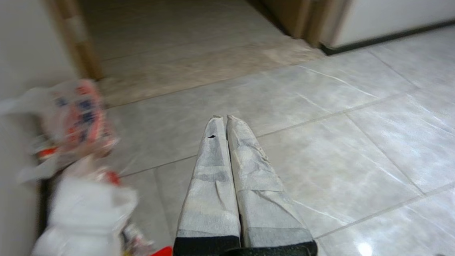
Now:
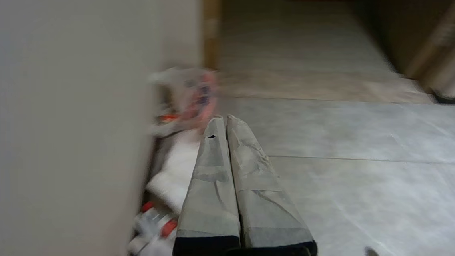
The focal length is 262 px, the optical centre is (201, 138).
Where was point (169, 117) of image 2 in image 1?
[49, 150]
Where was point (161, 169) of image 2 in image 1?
[46, 227]
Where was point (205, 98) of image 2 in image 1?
[91, 114]
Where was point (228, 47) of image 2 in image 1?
[113, 48]
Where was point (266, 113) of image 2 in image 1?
[172, 110]
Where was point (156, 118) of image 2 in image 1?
[33, 157]
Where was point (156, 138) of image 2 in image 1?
[42, 181]
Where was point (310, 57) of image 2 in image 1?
[204, 38]
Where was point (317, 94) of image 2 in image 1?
[220, 75]
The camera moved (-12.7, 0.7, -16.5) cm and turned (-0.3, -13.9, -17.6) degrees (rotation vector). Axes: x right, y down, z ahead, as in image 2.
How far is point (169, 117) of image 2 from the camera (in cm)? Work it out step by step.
Match in image 1: (49, 150)
Lens distortion: small
Without the rotation = (49, 150) rotated by (0.3, 13.9, 17.6) degrees = (127, 115)
Shift in x = 127 - 169 = -42 px
Pixels from centre = 127 - 201 = -74 px
Depth = (focal length · move right - pixels from centre · move ahead) / shift = (262 · (-12.7) - (-74) · (-16.5)) / (-42) = (-3327.4 - 1221) / (-42) = -4548.4 / (-42) = 108.3 cm
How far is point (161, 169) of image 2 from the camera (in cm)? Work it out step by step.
Match in image 1: (46, 227)
Lens distortion: small
Without the rotation = (46, 227) rotated by (0.3, 13.9, 17.6) degrees = (105, 179)
Shift in x = 105 - 161 = -56 px
Pixels from centre = 105 - 201 = -96 px
Depth = (focal length · move right - pixels from centre · move ahead) / shift = (262 · (-12.7) - (-96) · (-16.5)) / (-56) = (-3327.4 - 1584) / (-56) = -4911.4 / (-56) = 87.7 cm
